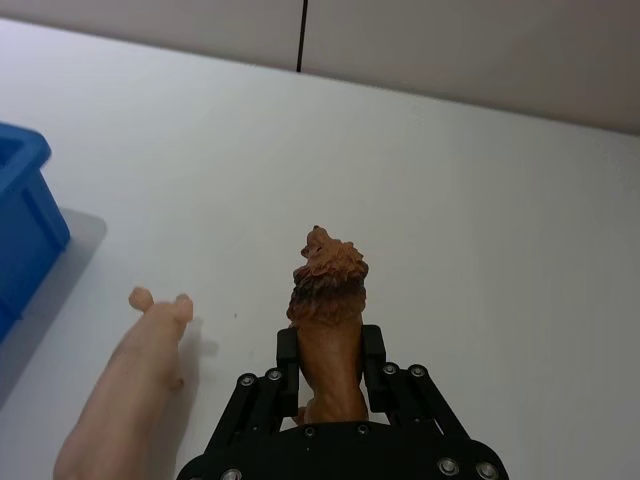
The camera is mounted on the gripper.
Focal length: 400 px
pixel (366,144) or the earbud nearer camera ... not in the image
brown doll pixel ... (329,290)
